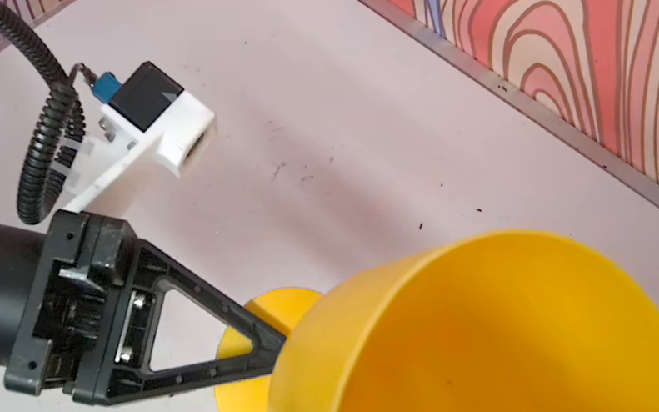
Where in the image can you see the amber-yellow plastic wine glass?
(490, 374)

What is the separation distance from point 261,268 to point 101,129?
0.235 meters

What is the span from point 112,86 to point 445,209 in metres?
0.328

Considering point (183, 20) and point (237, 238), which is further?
point (183, 20)

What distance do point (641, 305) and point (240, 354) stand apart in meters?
0.164

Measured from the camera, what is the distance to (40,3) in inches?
24.58

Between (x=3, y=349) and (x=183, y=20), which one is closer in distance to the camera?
(x=3, y=349)

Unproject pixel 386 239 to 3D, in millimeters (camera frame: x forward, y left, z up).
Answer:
(490, -44, -26)

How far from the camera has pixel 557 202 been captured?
0.520m

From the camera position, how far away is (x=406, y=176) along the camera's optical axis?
0.520m

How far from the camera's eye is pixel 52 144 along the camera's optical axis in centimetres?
21.9

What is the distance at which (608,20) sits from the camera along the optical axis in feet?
1.631

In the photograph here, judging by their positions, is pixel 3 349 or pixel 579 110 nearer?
pixel 3 349

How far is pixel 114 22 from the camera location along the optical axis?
1.884ft

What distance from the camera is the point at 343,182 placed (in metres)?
0.511

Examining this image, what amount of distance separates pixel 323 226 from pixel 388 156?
0.092 metres

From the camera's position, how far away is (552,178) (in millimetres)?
532

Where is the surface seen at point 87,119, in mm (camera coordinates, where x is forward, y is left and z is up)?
(246, 113, 38)
